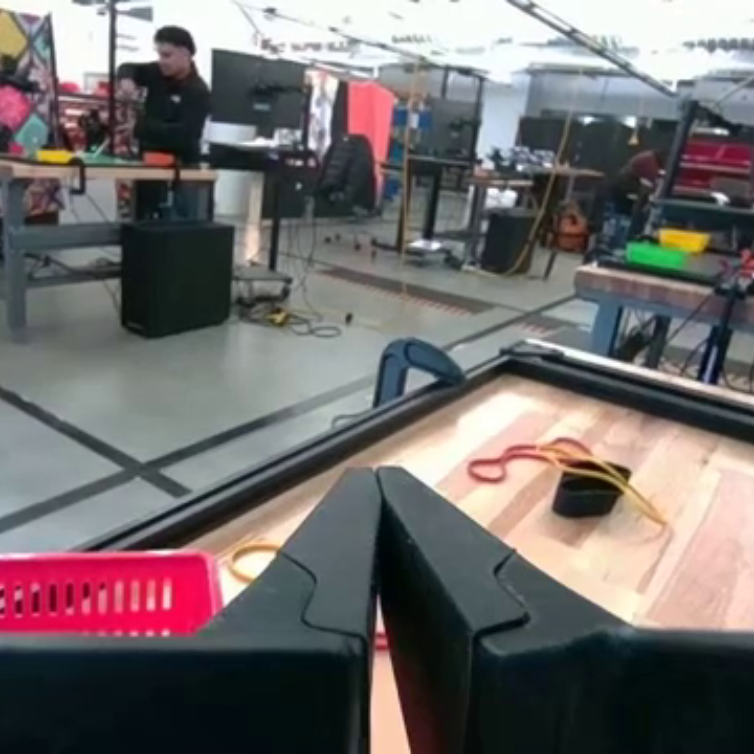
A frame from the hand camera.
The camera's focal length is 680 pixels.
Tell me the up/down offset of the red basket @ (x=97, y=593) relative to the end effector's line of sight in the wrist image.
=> Down by 5.1 inches.
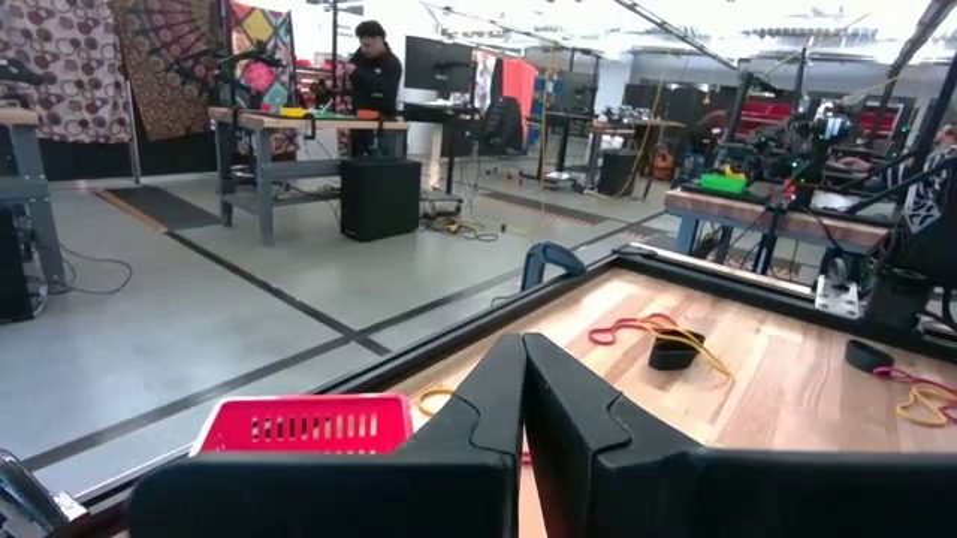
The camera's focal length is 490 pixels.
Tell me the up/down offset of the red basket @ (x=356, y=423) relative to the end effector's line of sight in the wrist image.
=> Down by 5.2 inches.
